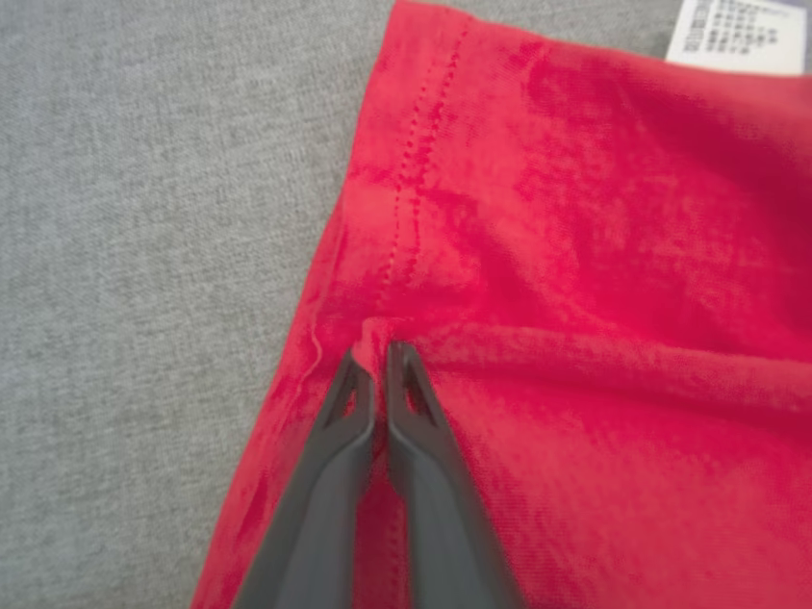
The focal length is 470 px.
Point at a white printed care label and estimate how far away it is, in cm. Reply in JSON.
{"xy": [723, 49], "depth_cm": 10.0}
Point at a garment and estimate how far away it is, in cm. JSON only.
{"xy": [658, 243], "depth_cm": 9.8}
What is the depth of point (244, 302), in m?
0.104
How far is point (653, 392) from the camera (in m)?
0.091
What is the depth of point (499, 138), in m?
0.106
